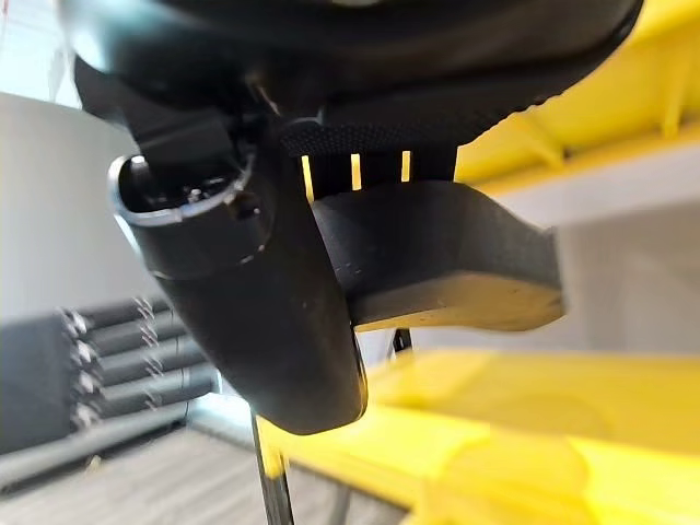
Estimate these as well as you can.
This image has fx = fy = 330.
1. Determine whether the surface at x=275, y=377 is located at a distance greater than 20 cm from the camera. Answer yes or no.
No.
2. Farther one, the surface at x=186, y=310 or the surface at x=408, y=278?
surface at x=408, y=278
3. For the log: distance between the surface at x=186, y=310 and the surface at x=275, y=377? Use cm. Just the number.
2.9
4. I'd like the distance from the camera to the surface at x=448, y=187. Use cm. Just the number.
10.4
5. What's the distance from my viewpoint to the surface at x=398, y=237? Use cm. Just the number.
9.7
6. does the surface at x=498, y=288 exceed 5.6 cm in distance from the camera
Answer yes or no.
Yes.
